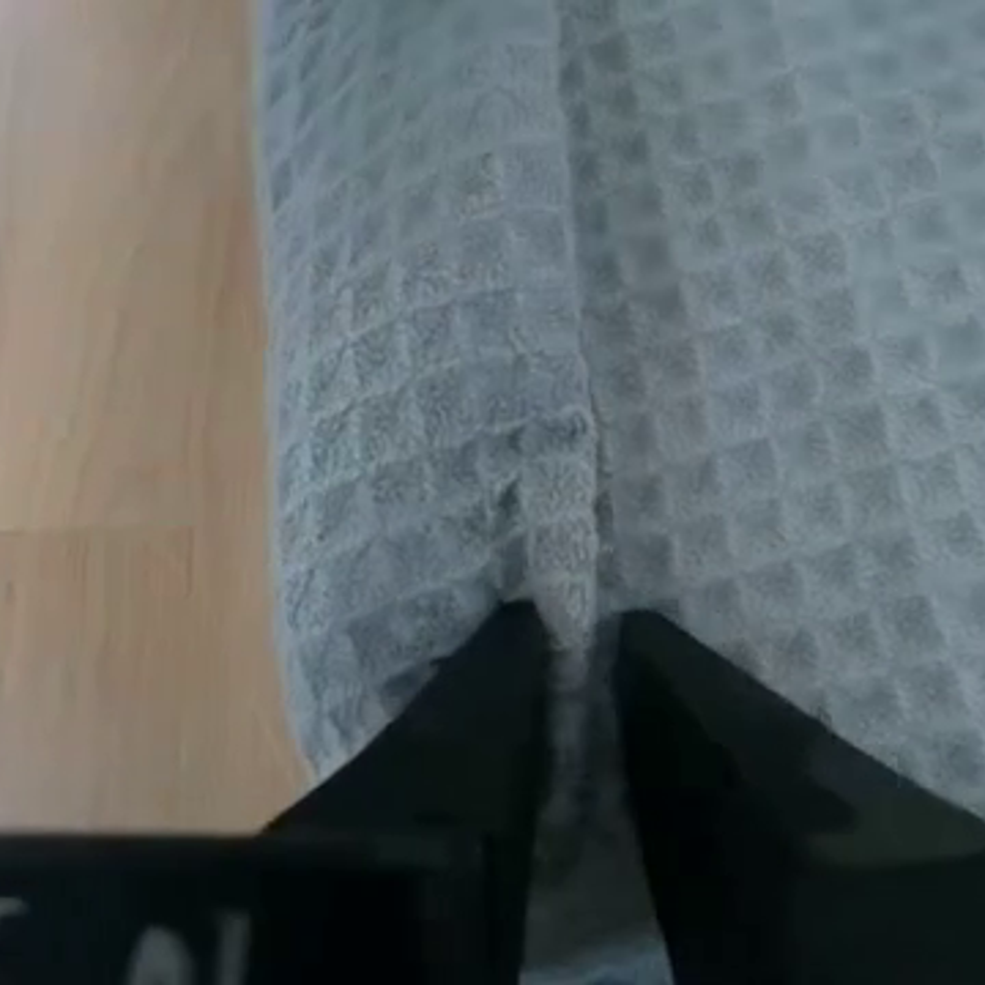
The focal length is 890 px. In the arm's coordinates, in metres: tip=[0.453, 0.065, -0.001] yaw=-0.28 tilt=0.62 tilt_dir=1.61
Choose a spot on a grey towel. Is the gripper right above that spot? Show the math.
Grey towel: pixel (554, 559)
Going straight down, the gripper lands at: (593, 647)
Error right in the picture ≈ -0.002 m
Error up in the picture ≈ 0.009 m
Picture right, in the arm's axes = (cos(yaw), sin(yaw)) = (cos(-0.28), sin(-0.28)) = (0.961, -0.276)
Picture up, in the arm's axes = (-sin(yaw), cos(yaw)) = (0.276, 0.961)
Move = error right × picture right + error up × picture up = -0.002 × (0.961, -0.276) + 0.009 × (0.276, 0.961) = (0.001, 0.009) m
Goal = tip + move = (0.453, 0.065) + (0.001, 0.009) = (0.454, 0.074) m
Distance to move = √(0.001² + 0.009²) = 0.009 m
Lined up (within 0.02 m)? 0.009 < 0.02, so yes
